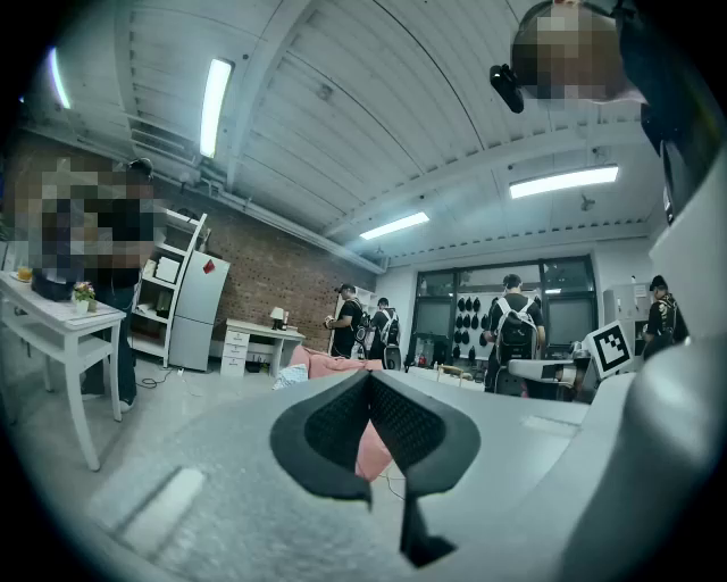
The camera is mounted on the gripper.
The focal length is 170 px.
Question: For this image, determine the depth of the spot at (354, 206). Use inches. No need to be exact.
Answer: 101 inches

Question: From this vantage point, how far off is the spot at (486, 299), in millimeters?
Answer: 2820 millimeters

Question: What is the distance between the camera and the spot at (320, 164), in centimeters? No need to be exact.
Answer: 183 centimeters

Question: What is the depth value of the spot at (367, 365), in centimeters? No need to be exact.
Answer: 113 centimeters

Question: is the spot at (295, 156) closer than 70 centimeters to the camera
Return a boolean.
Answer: False

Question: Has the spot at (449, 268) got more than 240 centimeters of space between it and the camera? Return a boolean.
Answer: True

